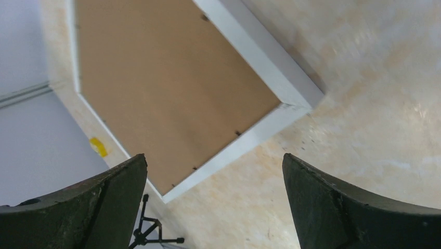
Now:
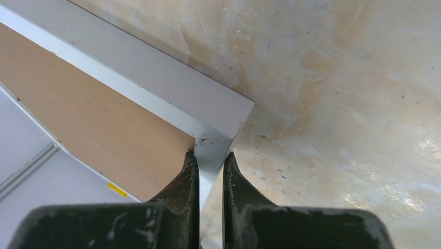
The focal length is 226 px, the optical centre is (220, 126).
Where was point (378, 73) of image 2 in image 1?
[397, 87]
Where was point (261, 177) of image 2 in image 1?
[283, 147]
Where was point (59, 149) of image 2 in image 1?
[51, 91]
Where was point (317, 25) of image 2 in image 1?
[379, 54]
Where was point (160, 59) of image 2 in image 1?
[268, 41]
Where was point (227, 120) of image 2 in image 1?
[302, 90]
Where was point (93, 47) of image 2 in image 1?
[233, 17]
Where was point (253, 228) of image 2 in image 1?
on the gripper
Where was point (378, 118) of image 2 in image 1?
[386, 113]
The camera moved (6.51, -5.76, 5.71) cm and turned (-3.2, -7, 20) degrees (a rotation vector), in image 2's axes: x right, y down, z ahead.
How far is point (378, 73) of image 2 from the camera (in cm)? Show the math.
In image 1: (397, 87)
Lens distortion: small
Corrected for the turn = (397, 87) rotated by (3.2, 7, -20) degrees = (419, -2)
Shift in y = -2 − 73 = -75 px
Pixels from centre = -2 − 126 = -128 px
Depth = (focal length × move down − pixels from centre × move ahead) / shift = (226 × (-5.76) − (-128) × 5.71) / (-75) = (-1301.76 − (-730.88)) / (-75) = -570.88 / (-75) = 7.6 cm
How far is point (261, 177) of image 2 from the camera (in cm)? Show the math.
In image 1: (283, 147)
Lens distortion: small
Corrected for the turn = (283, 147) rotated by (3.2, 7, -20) degrees = (315, 107)
Shift in y = 107 − 177 = -70 px
Pixels from centre = 107 − 126 = -19 px
Depth = (focal length × move down − pixels from centre × move ahead) / shift = (226 × (-5.76) − (-19) × 5.71) / (-70) = (-1301.76 − (-108.49)) / (-70) = -1193.27 / (-70) = 17.0 cm
